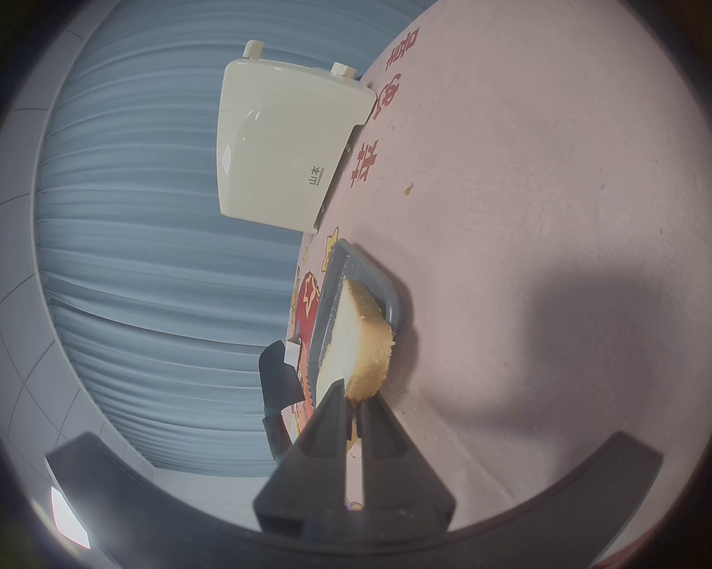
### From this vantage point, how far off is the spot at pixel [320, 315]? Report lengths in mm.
about 181 mm

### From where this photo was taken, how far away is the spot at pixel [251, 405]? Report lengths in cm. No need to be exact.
about 133 cm

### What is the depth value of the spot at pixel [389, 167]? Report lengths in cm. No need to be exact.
about 13 cm

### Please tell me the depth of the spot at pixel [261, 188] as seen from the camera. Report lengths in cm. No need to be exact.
about 21 cm

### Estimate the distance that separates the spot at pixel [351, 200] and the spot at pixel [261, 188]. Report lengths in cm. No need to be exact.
about 12 cm

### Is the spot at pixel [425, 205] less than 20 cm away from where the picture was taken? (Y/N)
Y

